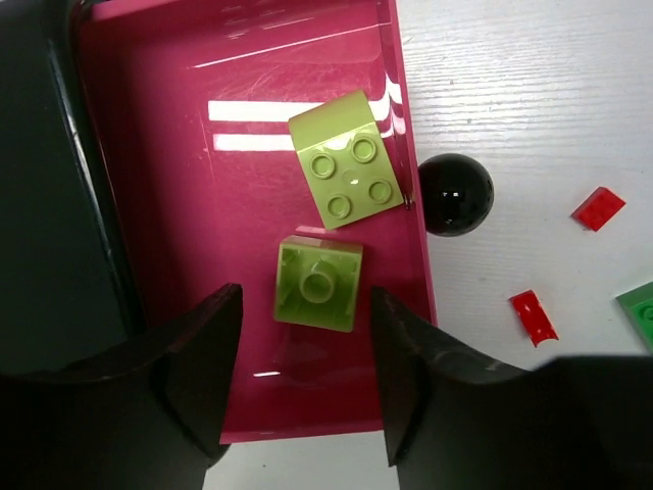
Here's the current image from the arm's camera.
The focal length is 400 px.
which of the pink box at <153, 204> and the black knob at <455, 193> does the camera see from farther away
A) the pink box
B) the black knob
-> A)
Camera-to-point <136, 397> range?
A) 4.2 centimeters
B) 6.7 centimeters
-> B)
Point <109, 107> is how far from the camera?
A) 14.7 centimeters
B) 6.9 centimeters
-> A)
